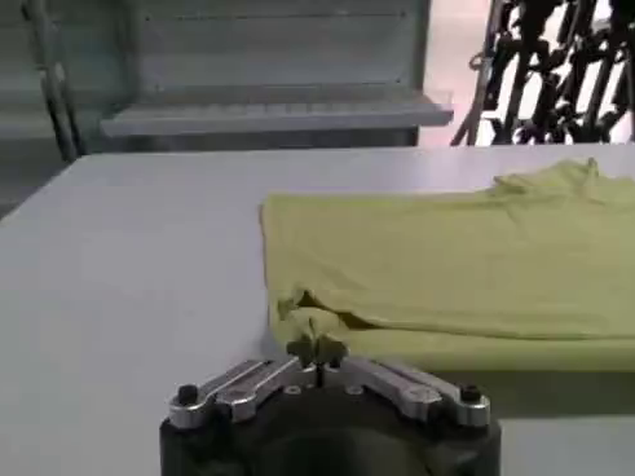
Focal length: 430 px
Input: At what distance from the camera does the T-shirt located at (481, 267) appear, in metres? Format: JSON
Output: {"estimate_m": 0.354}
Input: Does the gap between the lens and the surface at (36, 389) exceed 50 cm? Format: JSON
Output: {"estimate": false}
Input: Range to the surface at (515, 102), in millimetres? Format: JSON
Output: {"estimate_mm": 1229}
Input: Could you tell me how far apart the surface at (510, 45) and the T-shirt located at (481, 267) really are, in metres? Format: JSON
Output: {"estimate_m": 1.131}
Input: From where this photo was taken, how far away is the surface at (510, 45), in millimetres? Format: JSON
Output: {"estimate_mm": 1243}
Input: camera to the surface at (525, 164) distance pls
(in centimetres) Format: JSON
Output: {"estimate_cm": 60.2}
